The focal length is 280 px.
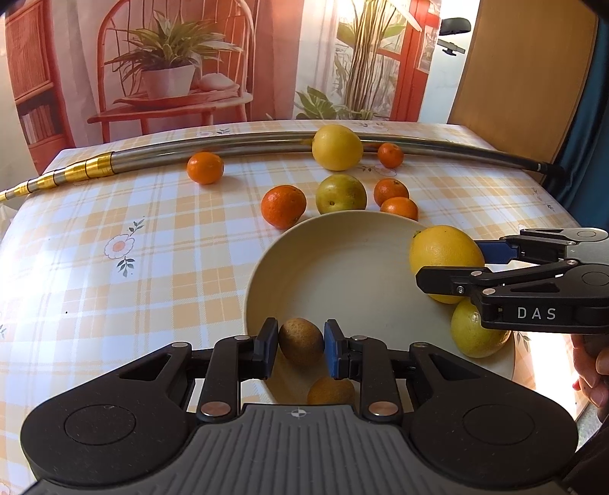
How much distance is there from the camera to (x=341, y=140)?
11.74 inches

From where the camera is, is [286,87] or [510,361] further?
[286,87]

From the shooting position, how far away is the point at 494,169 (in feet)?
1.367

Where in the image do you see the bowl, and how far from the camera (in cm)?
(266, 266), 19.0 cm

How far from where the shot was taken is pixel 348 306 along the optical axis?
19.9 centimetres

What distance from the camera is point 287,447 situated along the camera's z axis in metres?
0.049

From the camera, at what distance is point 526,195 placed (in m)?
0.374

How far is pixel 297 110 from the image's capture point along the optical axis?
0.704 meters

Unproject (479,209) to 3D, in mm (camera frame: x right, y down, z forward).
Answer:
(233, -62, 316)

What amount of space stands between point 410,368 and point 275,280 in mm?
120

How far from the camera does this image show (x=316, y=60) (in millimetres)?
600

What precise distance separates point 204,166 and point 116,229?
0.111 metres

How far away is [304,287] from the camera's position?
0.205 m

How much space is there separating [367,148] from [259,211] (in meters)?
0.190

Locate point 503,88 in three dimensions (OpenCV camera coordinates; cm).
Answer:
(49.2, -41.0, 46.5)

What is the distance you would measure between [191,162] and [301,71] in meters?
0.524

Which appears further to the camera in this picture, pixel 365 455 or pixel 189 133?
pixel 189 133

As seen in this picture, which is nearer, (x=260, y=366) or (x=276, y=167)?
(x=260, y=366)
